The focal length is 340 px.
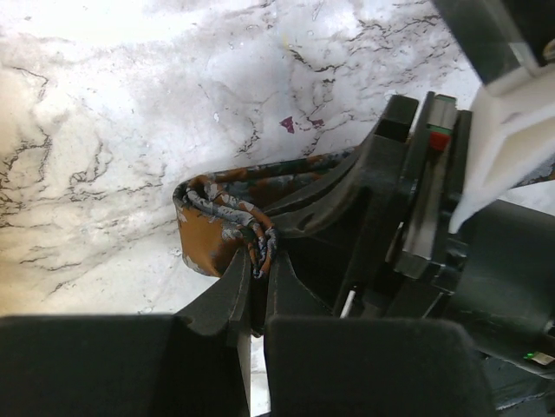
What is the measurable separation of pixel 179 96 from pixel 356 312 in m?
0.132

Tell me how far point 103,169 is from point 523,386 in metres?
0.392

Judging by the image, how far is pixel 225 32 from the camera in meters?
0.165

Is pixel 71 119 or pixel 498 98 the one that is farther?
pixel 71 119

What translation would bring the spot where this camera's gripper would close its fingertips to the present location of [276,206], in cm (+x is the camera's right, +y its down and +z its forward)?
(0.5, -2.2, 1.9)

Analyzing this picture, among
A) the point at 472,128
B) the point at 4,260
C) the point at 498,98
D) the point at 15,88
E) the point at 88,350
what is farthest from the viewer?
the point at 4,260

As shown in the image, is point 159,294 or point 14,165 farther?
point 159,294

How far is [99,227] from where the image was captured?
0.185m

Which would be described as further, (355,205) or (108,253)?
(108,253)

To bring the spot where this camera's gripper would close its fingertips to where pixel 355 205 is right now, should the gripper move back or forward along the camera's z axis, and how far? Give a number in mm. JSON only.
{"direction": "back", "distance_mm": 38}

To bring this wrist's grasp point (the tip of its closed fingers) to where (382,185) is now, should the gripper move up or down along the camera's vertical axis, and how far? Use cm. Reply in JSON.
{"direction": "up", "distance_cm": 2.7}

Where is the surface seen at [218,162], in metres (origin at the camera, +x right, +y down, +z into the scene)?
(-0.034, -0.028, 0.186)

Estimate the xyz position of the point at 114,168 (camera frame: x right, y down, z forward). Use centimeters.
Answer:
(-8.7, -2.3, 17.6)

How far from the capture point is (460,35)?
75 mm

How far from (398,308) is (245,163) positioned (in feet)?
0.375

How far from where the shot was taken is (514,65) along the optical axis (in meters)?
0.074

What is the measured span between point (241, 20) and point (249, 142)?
6.0 centimetres

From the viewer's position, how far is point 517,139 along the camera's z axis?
8.1 centimetres

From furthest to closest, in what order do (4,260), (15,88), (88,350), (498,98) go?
(4,260), (15,88), (498,98), (88,350)

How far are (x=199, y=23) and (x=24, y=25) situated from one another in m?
0.075

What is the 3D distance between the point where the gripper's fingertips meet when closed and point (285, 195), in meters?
0.048

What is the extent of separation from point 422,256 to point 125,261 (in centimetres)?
16.6

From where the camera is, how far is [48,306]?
19.4 centimetres

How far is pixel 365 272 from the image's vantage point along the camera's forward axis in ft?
0.396

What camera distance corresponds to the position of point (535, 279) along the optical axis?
0.345 ft

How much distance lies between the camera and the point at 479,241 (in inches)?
4.34

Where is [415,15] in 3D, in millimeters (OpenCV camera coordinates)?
(73, -106, 181)
